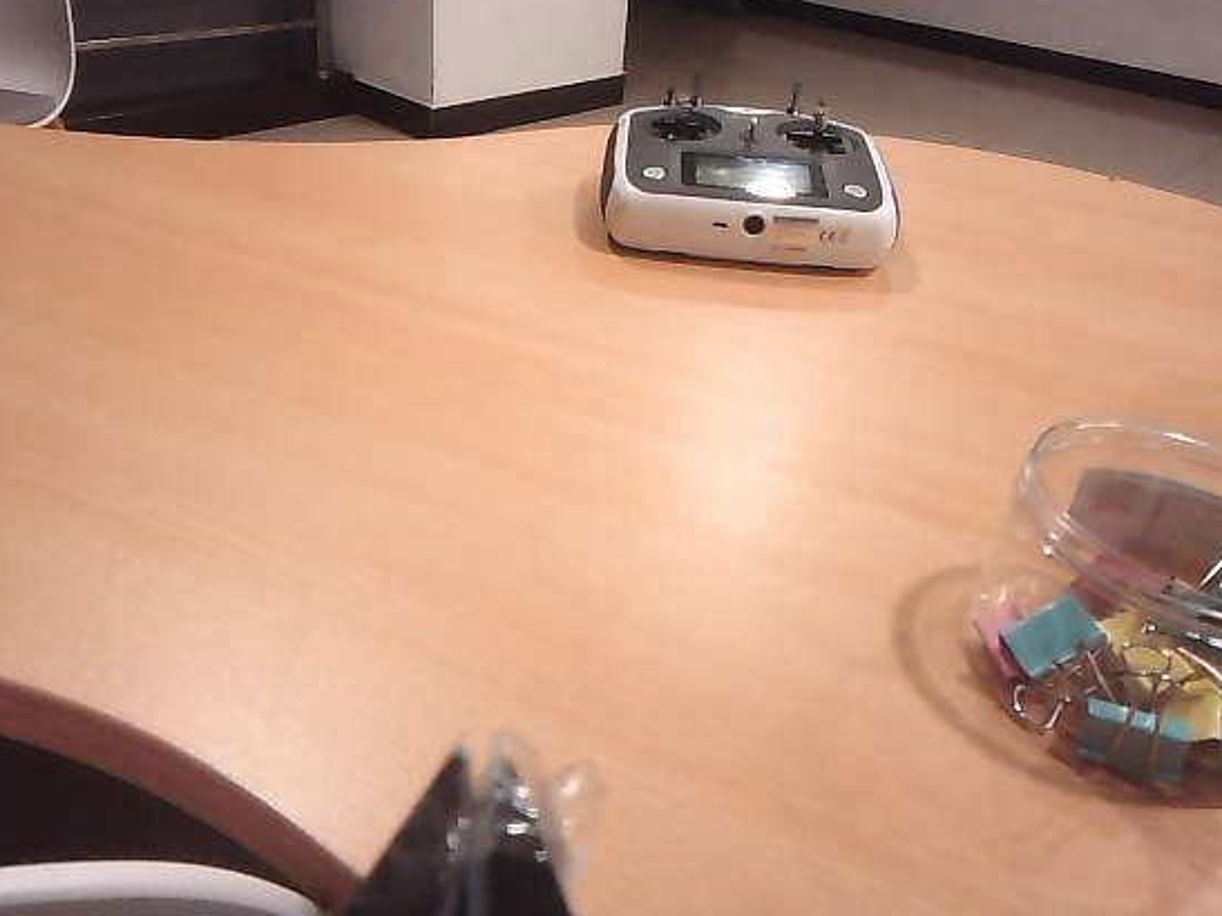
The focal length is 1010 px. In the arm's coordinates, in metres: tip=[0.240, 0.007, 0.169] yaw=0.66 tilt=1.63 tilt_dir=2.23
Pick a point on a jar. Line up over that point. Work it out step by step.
Jar: pixel (1120, 619)
Spot straight below the gripper: below the image
Offset right in the image ~ 0.158 m
Offset up in the image ~ 0.156 m
Image right, in the arm's axes = (cos(yaw), sin(yaw)) = (cos(0.66), sin(0.66)) = (0.790, 0.613)
Image up, in the arm's axes = (-sin(yaw), cos(yaw)) = (-0.613, 0.790)
Move = offset right * image right + offset up * image up = 0.158 * (0.790, 0.613) + 0.156 * (-0.613, 0.790) = (0.029, 0.220) m
New position = tip + move = (0.240, 0.007) + (0.029, 0.220) = (0.269, 0.227) m
Length of the move = sqrt(0.029**2 + 0.220**2) = 0.222 m
Lined up before moving (within 0.02 m)? 0.222 >= 0.02, so no
